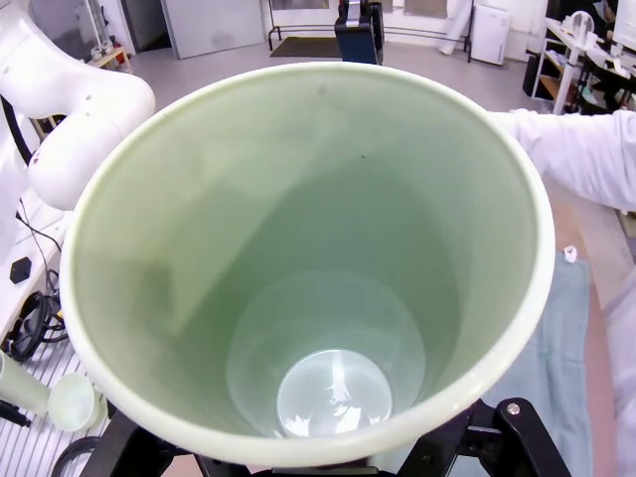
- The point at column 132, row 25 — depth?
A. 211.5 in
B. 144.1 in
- B
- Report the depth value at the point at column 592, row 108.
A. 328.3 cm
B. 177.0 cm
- B
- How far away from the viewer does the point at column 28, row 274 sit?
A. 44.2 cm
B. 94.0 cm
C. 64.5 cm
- C
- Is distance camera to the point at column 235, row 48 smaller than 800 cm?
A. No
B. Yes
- B
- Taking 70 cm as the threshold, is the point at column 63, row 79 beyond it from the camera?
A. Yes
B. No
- B
